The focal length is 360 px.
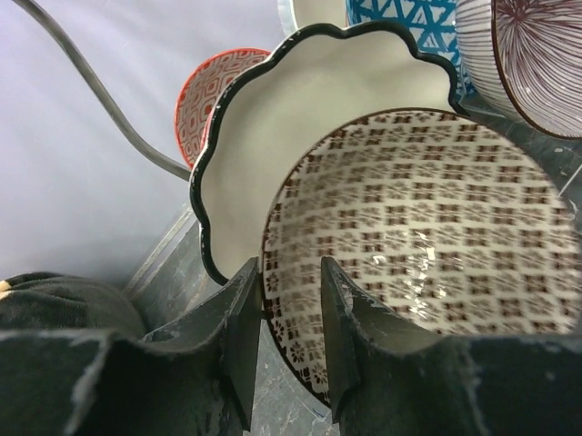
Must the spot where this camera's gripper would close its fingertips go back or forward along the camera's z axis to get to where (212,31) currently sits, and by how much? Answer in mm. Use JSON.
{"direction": "forward", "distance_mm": 227}

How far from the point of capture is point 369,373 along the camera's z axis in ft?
0.180

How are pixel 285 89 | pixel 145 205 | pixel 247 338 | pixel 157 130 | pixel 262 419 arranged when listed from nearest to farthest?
pixel 247 338 → pixel 285 89 → pixel 262 419 → pixel 157 130 → pixel 145 205

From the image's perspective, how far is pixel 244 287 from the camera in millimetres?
106

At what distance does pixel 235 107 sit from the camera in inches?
5.56

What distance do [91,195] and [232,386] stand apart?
0.448m

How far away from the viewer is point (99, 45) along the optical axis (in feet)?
1.150

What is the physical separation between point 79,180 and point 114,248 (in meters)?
0.118

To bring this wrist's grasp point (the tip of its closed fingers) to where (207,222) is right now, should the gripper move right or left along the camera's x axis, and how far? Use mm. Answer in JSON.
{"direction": "left", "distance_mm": 35}

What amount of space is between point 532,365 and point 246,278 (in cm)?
9.1

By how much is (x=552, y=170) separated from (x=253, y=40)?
0.325m

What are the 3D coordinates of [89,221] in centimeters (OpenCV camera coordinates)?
(-27.3, 0.5, 46.4)

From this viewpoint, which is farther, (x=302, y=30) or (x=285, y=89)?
(x=285, y=89)

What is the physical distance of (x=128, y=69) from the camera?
0.371 m

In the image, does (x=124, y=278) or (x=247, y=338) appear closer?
(x=247, y=338)

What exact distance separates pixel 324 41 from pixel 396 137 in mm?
46

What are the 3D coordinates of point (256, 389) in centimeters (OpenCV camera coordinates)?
(-3.4, 14.7, 30.1)

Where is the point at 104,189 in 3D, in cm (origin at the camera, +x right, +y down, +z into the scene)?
(-24.2, -3.5, 44.4)

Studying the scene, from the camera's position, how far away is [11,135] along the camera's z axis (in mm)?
373

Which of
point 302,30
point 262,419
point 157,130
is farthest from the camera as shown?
point 157,130

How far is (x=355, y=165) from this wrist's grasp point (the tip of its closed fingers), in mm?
48

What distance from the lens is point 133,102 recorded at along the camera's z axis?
391 millimetres

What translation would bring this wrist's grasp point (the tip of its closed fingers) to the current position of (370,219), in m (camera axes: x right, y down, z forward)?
(0.034, -0.018, 0.005)

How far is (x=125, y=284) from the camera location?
0.553m

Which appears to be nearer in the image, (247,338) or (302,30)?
(247,338)

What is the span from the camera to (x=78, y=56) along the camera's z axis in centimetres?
34.9

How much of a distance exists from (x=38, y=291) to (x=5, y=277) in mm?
147
